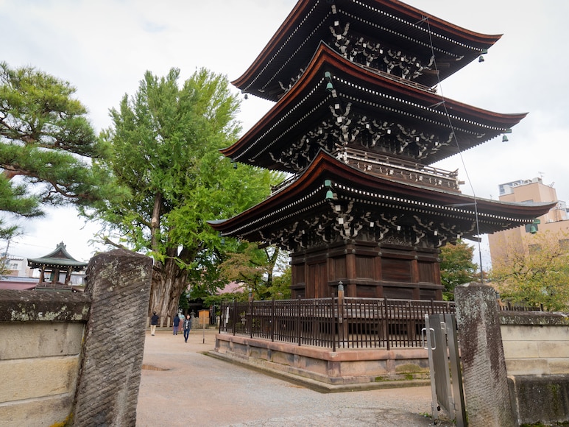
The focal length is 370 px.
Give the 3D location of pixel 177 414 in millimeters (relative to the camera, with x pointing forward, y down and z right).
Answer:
(5659, 3074, -1640)

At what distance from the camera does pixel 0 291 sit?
2.78m

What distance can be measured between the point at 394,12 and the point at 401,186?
22.8 ft

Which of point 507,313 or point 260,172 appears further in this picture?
point 260,172

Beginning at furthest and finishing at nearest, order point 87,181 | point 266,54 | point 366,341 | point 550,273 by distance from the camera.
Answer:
point 550,273
point 266,54
point 87,181
point 366,341

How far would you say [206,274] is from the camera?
2745cm

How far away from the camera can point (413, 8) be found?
1313 cm

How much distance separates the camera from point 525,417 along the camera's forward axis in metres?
4.96

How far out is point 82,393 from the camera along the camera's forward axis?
9.85 ft

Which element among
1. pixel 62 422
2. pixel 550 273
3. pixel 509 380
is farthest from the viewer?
pixel 550 273

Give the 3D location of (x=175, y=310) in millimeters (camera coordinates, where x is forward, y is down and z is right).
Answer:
(25743, 6749, -7616)

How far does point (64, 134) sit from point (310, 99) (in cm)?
853

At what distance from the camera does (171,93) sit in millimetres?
25828

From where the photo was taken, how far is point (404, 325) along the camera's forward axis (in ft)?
34.2

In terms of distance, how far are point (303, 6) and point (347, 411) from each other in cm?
1284

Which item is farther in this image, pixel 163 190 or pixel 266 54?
pixel 163 190

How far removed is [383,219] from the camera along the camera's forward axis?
1160 centimetres

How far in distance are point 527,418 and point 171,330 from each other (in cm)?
2273

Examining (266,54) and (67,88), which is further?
(266,54)

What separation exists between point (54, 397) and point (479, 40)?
1694 centimetres

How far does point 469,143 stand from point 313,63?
25.7 feet

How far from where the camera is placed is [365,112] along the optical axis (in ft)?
41.2

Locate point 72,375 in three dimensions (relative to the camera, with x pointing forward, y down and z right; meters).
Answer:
(3.09, 1.37, -1.79)
